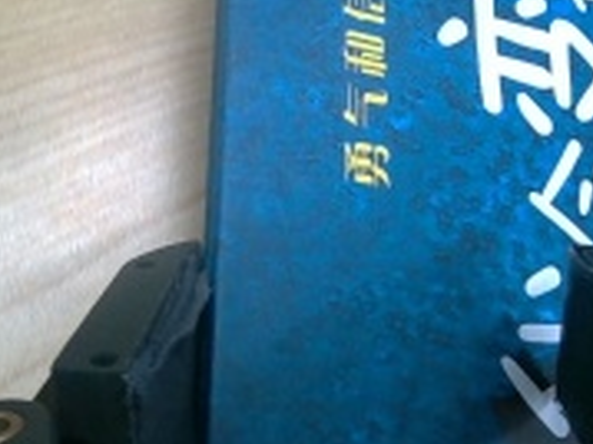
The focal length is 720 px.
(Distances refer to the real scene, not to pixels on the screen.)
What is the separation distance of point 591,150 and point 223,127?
61mm

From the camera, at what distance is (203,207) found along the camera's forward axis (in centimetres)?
11.7

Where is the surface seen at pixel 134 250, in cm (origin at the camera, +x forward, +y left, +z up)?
(11.1, 2.5, -0.4)

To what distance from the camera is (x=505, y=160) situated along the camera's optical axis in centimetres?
10.9

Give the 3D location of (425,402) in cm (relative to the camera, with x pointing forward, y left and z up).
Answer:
(9.1, -1.7, -2.3)

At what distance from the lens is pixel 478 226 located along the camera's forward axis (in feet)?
0.335

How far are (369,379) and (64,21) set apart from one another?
0.250 feet

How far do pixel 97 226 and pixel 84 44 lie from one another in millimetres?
31

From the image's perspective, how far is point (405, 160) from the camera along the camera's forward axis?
0.103 m

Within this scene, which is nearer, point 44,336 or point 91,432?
point 91,432

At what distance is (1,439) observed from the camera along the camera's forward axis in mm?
64

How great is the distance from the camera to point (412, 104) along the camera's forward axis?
106 mm

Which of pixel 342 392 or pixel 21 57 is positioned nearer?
pixel 342 392

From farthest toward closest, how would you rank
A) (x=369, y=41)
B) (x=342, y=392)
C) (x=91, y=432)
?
(x=369, y=41)
(x=342, y=392)
(x=91, y=432)

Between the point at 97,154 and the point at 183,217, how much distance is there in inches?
0.64

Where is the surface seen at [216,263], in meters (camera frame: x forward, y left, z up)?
(0.091, 0.010, -0.005)

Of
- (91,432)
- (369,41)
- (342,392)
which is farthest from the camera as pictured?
(369,41)

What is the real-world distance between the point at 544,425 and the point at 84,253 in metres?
0.071

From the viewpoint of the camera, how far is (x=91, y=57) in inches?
4.70

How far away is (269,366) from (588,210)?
2.28 inches

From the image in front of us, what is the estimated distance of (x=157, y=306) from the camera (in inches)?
3.07

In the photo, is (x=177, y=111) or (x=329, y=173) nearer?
(x=329, y=173)

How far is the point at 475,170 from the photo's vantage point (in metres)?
0.106
